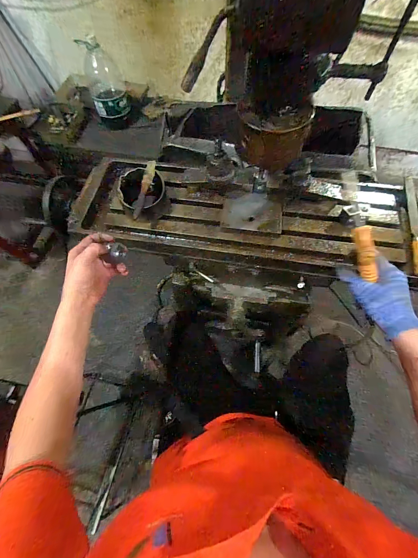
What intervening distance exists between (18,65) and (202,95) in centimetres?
111.9

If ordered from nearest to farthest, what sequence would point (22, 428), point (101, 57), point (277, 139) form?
point (22, 428) → point (277, 139) → point (101, 57)

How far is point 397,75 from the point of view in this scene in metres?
1.271

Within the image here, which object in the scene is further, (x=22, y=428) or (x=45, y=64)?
(x=45, y=64)

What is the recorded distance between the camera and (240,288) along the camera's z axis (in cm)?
67.1

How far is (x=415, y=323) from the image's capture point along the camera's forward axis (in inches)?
13.85

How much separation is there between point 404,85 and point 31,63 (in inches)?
84.34

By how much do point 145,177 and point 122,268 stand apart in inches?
9.57

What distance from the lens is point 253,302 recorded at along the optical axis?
0.674 metres

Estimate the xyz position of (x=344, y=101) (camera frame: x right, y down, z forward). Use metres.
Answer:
(0.783, -1.033, 1.420)

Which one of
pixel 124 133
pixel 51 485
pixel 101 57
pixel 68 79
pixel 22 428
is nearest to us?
pixel 51 485

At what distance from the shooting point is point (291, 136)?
495 millimetres

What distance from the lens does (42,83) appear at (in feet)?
5.052

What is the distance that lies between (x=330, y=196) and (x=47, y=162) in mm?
1593

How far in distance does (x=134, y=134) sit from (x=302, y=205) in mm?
1226

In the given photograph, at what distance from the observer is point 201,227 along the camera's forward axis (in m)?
0.547

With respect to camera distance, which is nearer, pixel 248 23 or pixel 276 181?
pixel 248 23

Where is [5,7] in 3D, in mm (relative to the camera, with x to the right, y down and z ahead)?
(-1102, -1470, 1285)

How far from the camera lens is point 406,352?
0.344 m

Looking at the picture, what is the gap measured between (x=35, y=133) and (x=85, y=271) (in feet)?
4.780

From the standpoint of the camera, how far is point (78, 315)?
1.215 ft

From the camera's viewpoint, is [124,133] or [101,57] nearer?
[101,57]

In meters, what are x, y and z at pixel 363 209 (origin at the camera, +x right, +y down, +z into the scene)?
(0.334, -0.153, 0.541)
